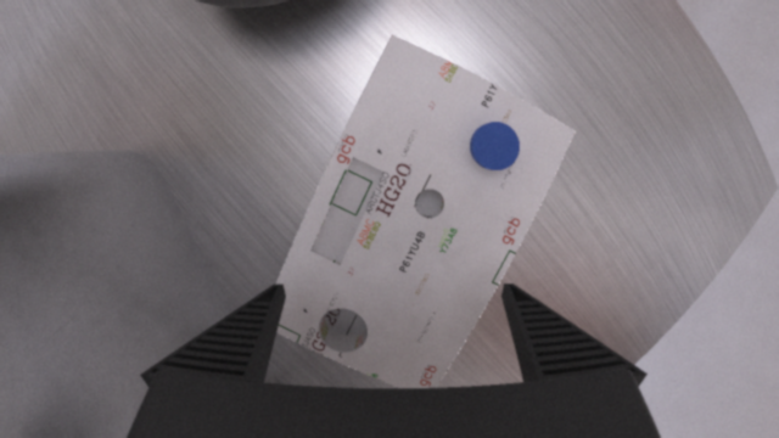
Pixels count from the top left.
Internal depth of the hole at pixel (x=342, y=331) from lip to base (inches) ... 0.8 inches
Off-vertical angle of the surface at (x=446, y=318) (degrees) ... 90 deg
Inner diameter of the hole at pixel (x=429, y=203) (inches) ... 0.5 inches
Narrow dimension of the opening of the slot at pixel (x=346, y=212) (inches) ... 0.6 inches
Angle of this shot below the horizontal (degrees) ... 81 deg
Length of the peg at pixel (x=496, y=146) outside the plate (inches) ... 0.3 inches
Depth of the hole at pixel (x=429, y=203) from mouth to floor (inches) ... 0.4 inches
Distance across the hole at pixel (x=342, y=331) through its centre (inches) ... 0.9 inches
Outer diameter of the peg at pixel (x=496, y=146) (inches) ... 0.8 inches
